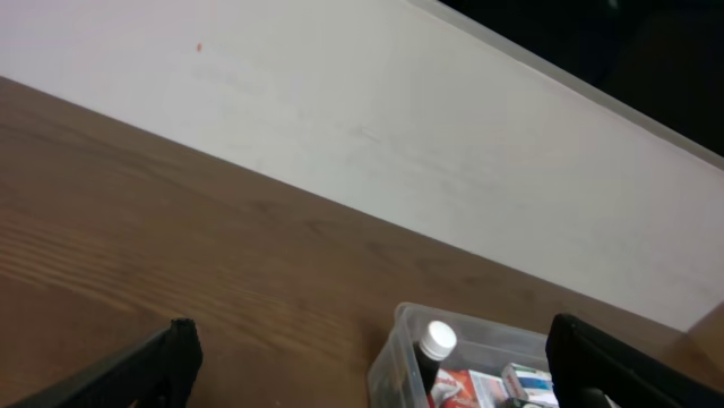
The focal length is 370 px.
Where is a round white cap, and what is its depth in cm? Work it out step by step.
Position in the image: (438, 340)
Opposite edges: (429, 356), (447, 326)
Apparent span = sqrt((447 - 429)^2 + (356 - 326)^2) = 35 px
Real span ≈ 3.2 cm
Distance = focal length * real span / apparent span = 370 * 3.2 / 35 = 33.8 cm
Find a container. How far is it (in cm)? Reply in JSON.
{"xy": [496, 345], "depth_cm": 43.4}
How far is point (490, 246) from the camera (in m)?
0.768
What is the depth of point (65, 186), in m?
0.445
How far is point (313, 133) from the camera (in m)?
0.632
